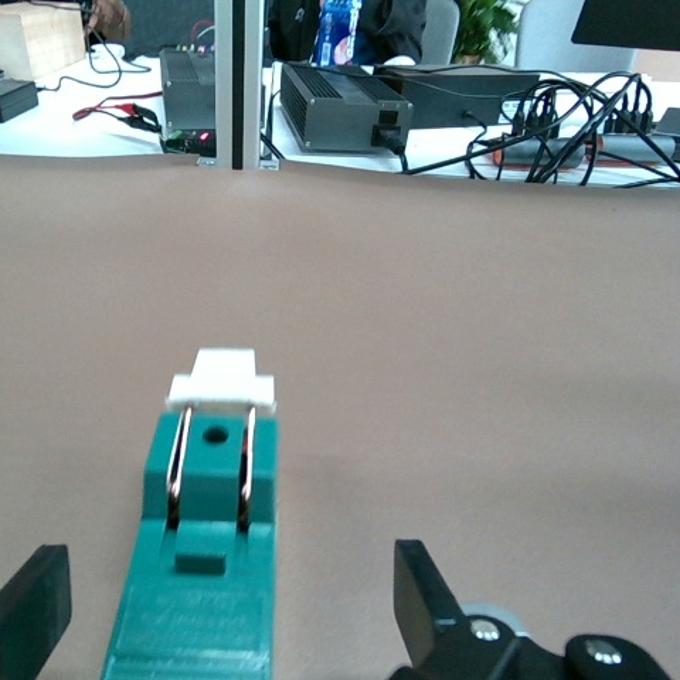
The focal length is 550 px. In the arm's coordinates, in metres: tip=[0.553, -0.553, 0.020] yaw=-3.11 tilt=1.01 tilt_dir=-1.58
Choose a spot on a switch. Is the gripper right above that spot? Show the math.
Switch: pixel (201, 560)
Spot straight below the gripper: (234, 553)
Gap right in the picture ~ -0.009 m
Gap up in the picture ~ -0.008 m
Picture right, in the arm's axes = (cos(yaw), sin(yaw)) = (cos(-3.11), sin(-3.11)) = (-1.000, -0.032)
Picture up, in the arm's axes = (-sin(yaw), cos(yaw)) = (0.032, -1.000)
Move = gap right * picture right + gap up * picture up = -0.009 * (-1.000, -0.032) + (-0.008) * (0.032, -1.000) = (0.009, 0.008) m
New position = tip + move = (0.553, -0.553) + (0.009, 0.008) = (0.562, -0.545) m
Length of the move = sqrt(0.009**2 + 0.008**2) = 0.012 m
Lined up (within 0.02 m)? 0.012 < 0.02, so yes
